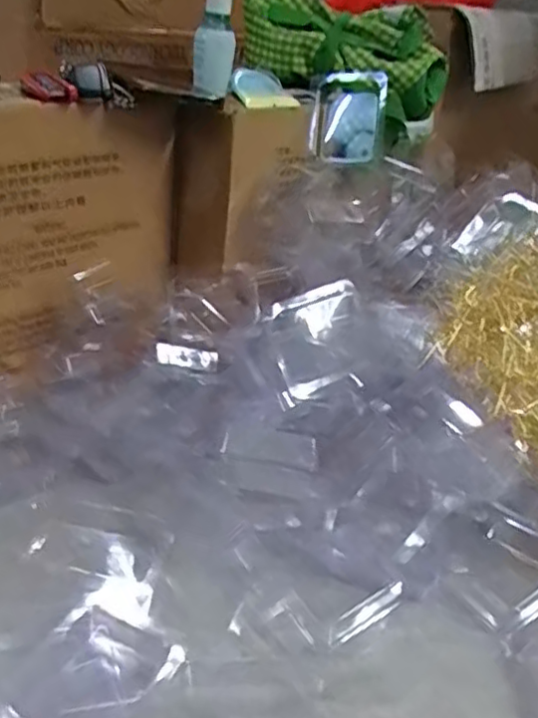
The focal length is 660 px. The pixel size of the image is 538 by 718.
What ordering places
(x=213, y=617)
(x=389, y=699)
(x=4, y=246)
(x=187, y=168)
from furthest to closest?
(x=187, y=168) > (x=4, y=246) > (x=213, y=617) > (x=389, y=699)

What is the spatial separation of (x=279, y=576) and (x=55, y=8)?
630mm

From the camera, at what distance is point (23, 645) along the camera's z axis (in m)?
0.398

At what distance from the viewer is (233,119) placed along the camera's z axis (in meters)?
0.585

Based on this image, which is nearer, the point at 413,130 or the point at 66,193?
the point at 66,193

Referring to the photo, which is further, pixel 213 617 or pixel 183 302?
pixel 183 302

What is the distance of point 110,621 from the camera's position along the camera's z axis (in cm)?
42.4

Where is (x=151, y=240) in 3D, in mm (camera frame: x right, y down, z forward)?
(-118, -119, 656)

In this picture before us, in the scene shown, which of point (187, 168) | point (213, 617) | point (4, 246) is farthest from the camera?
point (187, 168)

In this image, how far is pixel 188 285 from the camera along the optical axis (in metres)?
0.657

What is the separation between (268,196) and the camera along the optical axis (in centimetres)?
65.1

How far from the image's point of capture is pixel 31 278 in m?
0.581

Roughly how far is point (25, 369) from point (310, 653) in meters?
0.346

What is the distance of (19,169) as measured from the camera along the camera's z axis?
53.3cm

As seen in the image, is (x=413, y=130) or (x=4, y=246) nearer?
(x=4, y=246)

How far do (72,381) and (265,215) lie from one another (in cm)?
24.8

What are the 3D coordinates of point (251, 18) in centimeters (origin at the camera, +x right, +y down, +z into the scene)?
(-1.9, -36.7, 69.5)

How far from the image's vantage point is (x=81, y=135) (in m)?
0.550

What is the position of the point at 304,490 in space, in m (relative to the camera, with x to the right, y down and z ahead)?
(0.026, 0.097, 0.498)

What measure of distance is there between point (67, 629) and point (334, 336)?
30.8cm

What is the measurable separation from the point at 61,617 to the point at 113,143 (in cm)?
39.2

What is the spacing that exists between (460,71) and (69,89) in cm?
44.3

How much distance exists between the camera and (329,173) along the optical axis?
26.16 inches
